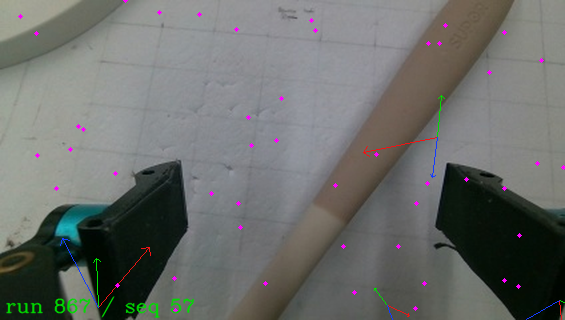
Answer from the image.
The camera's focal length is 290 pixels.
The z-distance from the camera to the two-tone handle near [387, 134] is 10cm.
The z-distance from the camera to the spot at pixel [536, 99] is 12cm.
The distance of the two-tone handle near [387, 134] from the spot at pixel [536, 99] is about 7cm.
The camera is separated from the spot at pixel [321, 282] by 11cm.
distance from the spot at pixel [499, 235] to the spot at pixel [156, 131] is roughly 12cm
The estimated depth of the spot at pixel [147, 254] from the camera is 7cm.
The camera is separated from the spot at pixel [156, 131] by 12cm.
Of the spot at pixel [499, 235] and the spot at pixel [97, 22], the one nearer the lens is the spot at pixel [499, 235].
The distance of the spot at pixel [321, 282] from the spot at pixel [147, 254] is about 6cm.
